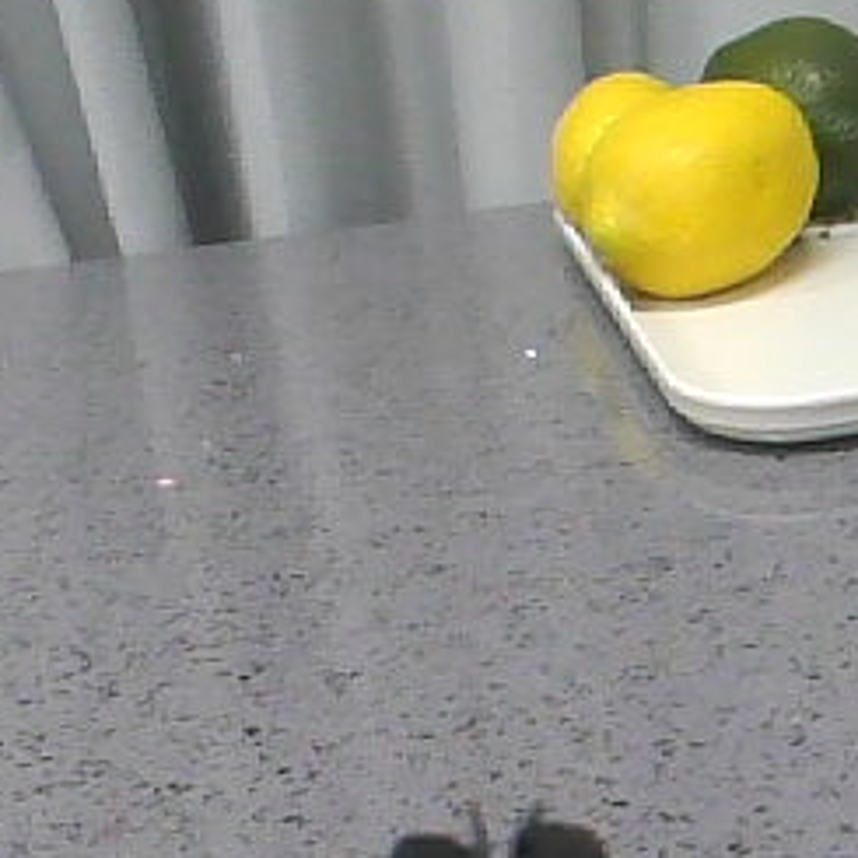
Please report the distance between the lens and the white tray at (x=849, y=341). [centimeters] 48.4cm
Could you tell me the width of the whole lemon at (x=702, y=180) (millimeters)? 71mm
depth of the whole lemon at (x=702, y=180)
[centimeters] 50.7cm
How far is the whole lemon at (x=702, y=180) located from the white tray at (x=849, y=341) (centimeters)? 6.8cm
